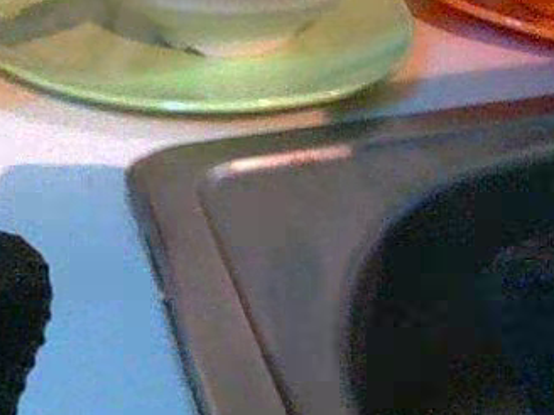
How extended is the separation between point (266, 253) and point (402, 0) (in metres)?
0.19

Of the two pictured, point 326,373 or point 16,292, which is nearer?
point 16,292

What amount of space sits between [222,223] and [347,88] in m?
0.08

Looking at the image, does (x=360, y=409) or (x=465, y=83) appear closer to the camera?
(x=360, y=409)

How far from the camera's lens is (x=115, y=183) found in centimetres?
23.4

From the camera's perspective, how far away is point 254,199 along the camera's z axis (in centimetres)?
22.8

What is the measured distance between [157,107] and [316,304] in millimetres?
111

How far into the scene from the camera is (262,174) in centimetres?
23.9

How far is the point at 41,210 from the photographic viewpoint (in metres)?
0.22

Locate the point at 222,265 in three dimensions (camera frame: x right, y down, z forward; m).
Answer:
(-0.017, 0.017, 0.202)

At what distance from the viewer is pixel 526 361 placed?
0.306 ft

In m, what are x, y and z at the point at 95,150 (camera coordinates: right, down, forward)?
(-0.068, -0.021, 0.249)

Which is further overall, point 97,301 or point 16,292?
point 97,301

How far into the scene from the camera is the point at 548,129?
0.28 m

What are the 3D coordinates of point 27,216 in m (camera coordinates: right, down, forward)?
(-0.083, 0.003, 0.220)

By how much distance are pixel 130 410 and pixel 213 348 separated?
0.03 meters

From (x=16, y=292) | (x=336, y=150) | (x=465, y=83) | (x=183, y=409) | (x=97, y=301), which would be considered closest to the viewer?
(x=16, y=292)

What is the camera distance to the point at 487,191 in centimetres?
25.8

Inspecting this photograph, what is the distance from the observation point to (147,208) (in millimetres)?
221

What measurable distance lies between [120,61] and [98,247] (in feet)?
0.37

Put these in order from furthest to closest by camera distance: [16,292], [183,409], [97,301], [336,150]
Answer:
[336,150] > [97,301] > [183,409] > [16,292]

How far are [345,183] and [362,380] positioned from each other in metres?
0.08

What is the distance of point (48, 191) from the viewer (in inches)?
9.08
